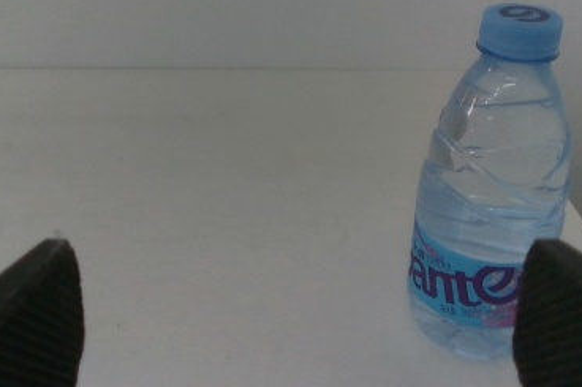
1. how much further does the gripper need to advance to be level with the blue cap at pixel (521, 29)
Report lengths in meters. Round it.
Roughly 0.17 m
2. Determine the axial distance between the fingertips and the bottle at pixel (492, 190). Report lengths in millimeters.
Roughly 167 mm
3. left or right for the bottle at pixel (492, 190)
Right
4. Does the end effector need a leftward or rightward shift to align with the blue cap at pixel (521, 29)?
Right
